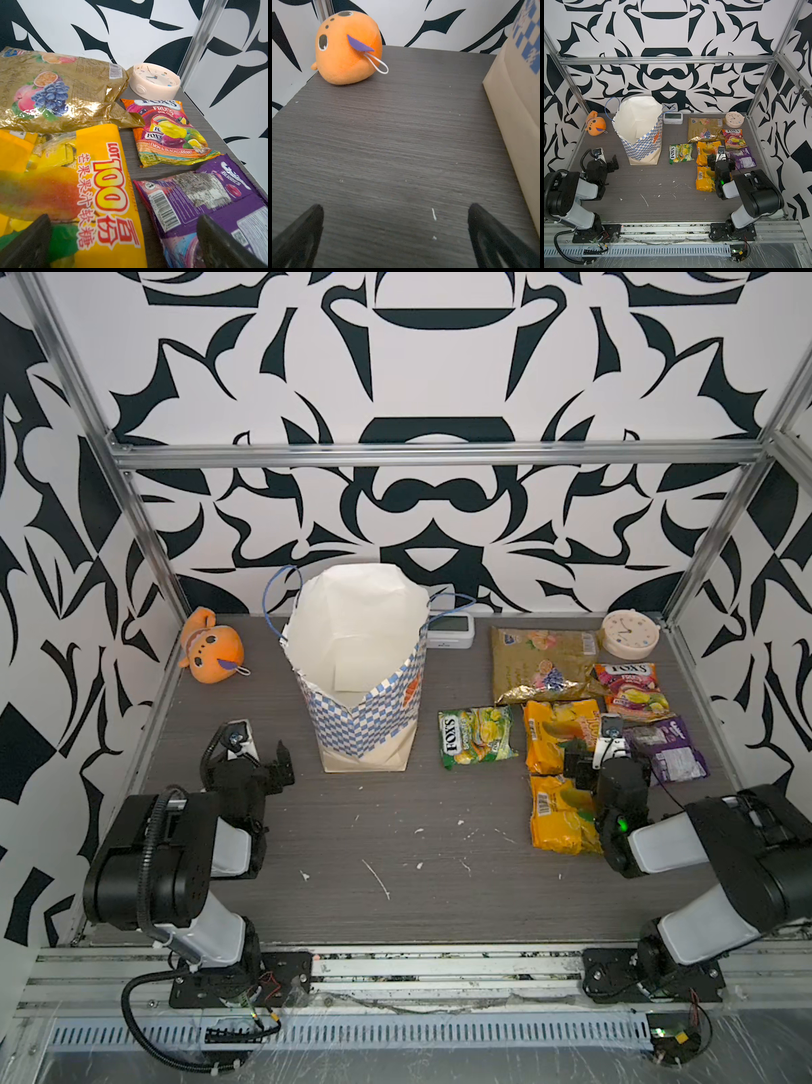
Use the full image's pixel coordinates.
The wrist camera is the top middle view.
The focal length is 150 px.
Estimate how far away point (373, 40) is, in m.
0.228
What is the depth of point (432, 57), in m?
0.366
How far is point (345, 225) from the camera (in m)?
0.137
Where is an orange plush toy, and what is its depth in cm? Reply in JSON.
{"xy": [348, 49], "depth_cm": 21.4}
